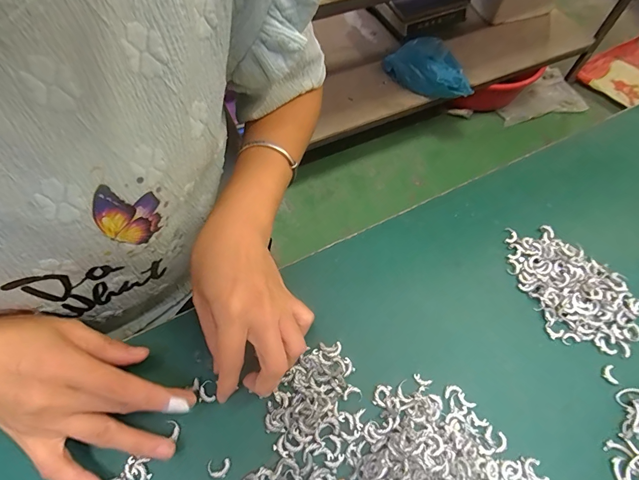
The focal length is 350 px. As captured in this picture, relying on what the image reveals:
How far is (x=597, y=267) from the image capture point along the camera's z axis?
31.3cm

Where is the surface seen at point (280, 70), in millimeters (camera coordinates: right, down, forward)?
(-28, -121, 254)

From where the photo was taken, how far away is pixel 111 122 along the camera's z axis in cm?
18.3

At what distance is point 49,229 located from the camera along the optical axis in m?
0.19

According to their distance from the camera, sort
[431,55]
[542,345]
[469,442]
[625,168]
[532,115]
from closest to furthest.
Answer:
[469,442] → [542,345] → [625,168] → [431,55] → [532,115]

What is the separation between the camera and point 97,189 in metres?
0.19

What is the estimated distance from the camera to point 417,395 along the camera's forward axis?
26.3 centimetres

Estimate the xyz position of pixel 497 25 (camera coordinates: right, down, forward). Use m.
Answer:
(0.640, -0.769, 1.275)

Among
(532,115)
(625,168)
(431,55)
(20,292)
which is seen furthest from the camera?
(532,115)

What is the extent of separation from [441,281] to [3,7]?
32.0 centimetres

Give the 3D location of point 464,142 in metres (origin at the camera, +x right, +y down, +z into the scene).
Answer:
(0.550, -0.368, 1.344)

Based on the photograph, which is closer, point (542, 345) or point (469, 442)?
point (469, 442)

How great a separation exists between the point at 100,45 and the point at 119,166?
5.9 centimetres

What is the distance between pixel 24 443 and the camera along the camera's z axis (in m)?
0.22

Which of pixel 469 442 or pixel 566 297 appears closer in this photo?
pixel 469 442

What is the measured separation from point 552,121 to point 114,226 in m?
1.53

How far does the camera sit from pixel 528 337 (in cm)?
29.4

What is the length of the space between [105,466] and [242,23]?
1.030 feet

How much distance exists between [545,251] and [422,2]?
4.136 feet

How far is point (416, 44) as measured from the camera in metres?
1.12

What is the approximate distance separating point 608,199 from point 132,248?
434 millimetres

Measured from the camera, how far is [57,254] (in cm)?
20.9

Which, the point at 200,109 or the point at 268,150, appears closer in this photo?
the point at 200,109
